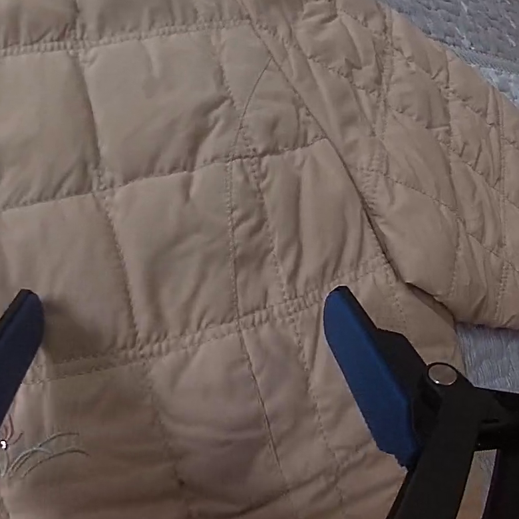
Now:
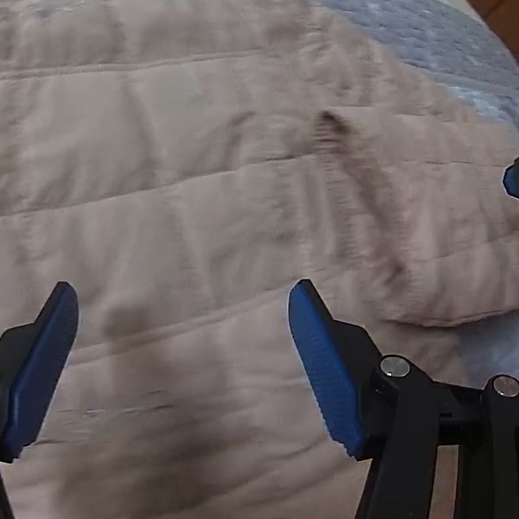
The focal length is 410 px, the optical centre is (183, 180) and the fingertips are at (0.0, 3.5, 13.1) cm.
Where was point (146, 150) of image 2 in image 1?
[83, 147]
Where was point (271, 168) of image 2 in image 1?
[240, 168]
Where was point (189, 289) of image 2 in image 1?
[123, 316]
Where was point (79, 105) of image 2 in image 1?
[16, 93]
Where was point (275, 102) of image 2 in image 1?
[258, 84]
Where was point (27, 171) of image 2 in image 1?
out of view
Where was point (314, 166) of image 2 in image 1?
[299, 164]
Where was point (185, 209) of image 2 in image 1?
[122, 219]
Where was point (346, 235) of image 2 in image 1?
[329, 253]
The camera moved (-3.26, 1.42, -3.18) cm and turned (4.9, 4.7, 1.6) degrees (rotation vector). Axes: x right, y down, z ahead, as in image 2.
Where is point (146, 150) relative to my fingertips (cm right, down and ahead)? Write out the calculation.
Match in image 1: (83, 147)
Lens distortion: small
With the camera's turn undone = (83, 147) rotated by (-4.9, -4.7, -1.6) degrees = (46, 185)
Shift in x = 46 - 146 = -100 px
Pixels from centre = 46 - 183 = -137 px
Depth = (focal length * move right - pixels from centre * move ahead) / shift = (410 * (-3.26) - (-137) * (-3.18)) / (-100) = (-1336.6 - 435.66) / (-100) = -1772.26 / (-100) = 17.7 cm
Right of the camera = (x - centre x) * depth / focal length = (146 - 183) * 17.7 / 410 = -1.6 cm
Down from the camera = (y - centre y) * depth / focal length = (150 - 180) * 17.7 / 410 = -1.3 cm
Offset = (right, down, depth) - fingertips = (-1.6, -1.3, 17.7) - (0.0, 3.5, 13.1) = (-1.6, -4.8, 4.6) cm
Would the fingertips close on that exact spot? no
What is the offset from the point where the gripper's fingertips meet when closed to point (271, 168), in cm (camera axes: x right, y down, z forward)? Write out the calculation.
Match in image 1: (240, 168)
Lens distortion: small
With the camera's turn undone = (240, 168) rotated by (-4.9, -4.7, -1.6) degrees = (206, 202)
Shift in x = 206 - 271 = -65 px
Pixels from centre = 206 - 183 = 23 px
Depth = (focal length * move right - pixels from centre * move ahead) / shift = (410 * (-3.26) - 23 * (-3.18)) / (-65) = (-1336.6 - (-73.14)) / (-65) = -1263.46 / (-65) = 19.4 cm
Right of the camera = (x - centre x) * depth / focal length = (271 - 183) * 19.4 / 410 = 4.2 cm
Down from the camera = (y - centre y) * depth / focal length = (168 - 180) * 19.4 / 410 = -0.6 cm
Offset = (right, down, depth) - fingertips = (4.2, -0.6, 19.4) - (0.0, 3.5, 13.1) = (4.2, -4.1, 6.3) cm
Would the fingertips close on that exact spot? no
